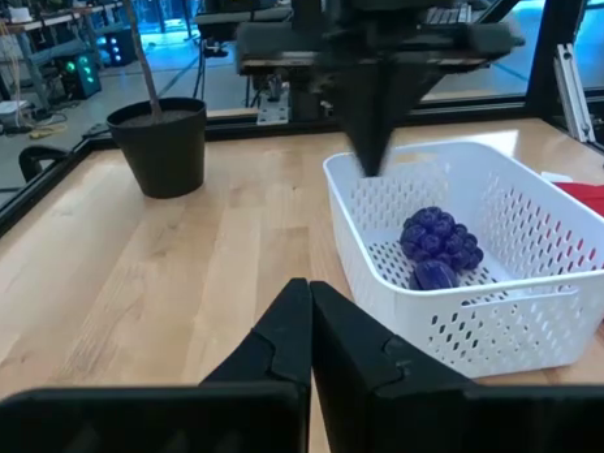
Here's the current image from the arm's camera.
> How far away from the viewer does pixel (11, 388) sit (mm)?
Pixel (11, 388) sits about 286 millimeters away.
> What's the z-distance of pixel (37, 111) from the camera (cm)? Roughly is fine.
389 centimeters.
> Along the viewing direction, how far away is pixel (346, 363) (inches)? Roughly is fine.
3 inches, roughly.
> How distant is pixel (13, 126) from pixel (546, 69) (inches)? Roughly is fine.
Around 168 inches, point to point.
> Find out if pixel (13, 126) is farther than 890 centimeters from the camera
no
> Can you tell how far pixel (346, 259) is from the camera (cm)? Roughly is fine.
About 35 centimeters from the camera.
